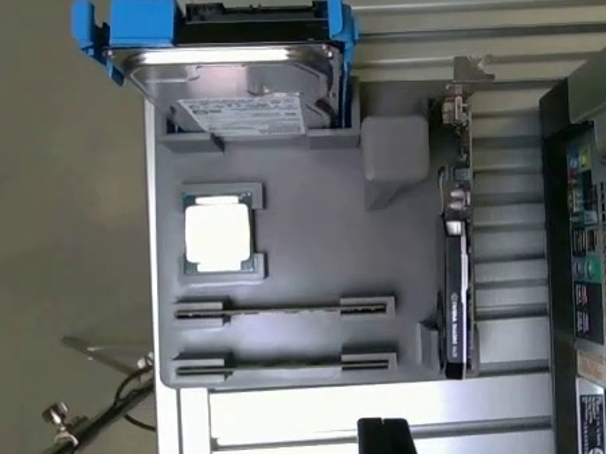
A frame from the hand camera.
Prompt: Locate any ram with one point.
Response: (285, 367)

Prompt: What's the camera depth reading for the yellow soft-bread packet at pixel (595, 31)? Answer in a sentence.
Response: I can't see the yellow soft-bread packet here.

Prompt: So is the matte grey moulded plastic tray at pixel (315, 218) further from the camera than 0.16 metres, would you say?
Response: yep

